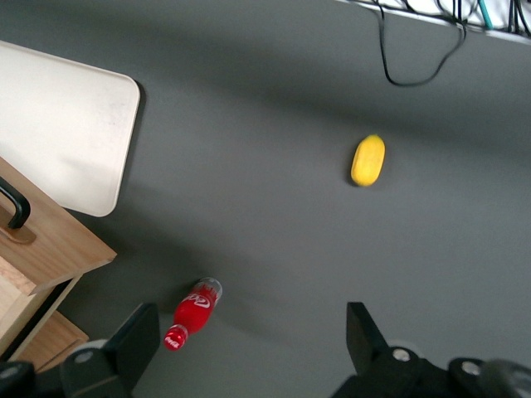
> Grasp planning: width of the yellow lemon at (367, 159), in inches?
A gripper closing on the yellow lemon at (367, 159) needs an opening of about 2.0 inches.
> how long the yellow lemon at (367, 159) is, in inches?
The overall length of the yellow lemon at (367, 159) works out to 3.6 inches.
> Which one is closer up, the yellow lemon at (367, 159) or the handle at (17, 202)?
Depth-wise, of the yellow lemon at (367, 159) and the handle at (17, 202), the nearer is the handle.
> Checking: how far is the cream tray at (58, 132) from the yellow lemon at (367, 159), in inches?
The real-world distance between the cream tray at (58, 132) and the yellow lemon at (367, 159) is approximately 22.6 inches.
